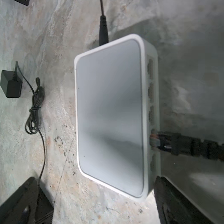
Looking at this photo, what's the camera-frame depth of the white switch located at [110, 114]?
10.4 cm.

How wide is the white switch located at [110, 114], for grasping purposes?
6.8 cm.

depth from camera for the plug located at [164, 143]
8.7 cm.

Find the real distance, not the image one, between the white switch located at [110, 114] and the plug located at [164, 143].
3.8 cm.

